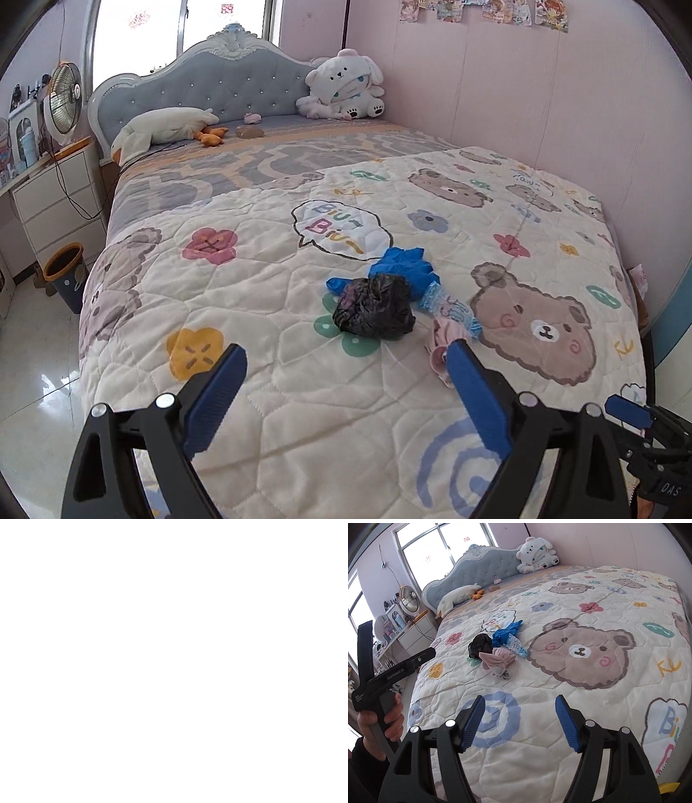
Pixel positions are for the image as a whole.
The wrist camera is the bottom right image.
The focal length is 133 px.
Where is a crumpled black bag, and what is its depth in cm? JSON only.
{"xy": [479, 646], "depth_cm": 29.3}
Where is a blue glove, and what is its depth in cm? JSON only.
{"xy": [506, 633], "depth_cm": 33.9}
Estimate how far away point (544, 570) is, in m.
1.493
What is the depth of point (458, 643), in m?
0.449
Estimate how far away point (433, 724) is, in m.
0.207
